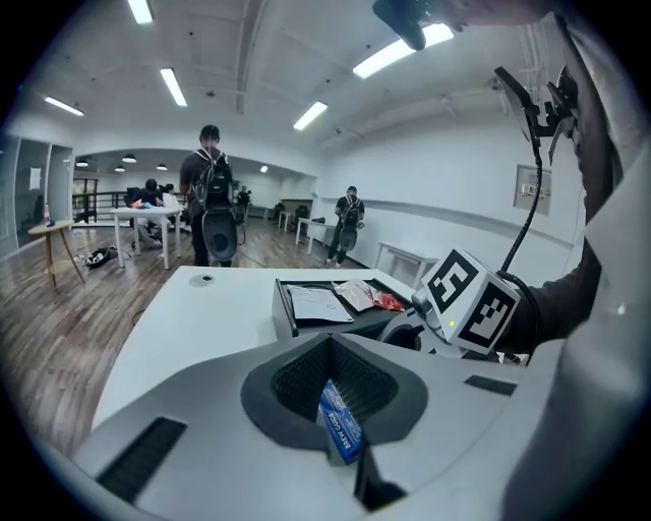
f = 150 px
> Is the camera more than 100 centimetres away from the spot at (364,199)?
Yes
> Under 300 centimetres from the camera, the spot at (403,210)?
Yes
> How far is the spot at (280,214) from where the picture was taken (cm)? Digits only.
525.7
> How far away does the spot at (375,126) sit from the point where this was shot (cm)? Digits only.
258.3
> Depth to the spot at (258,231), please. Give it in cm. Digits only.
457.6
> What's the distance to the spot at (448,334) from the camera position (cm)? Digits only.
9.7
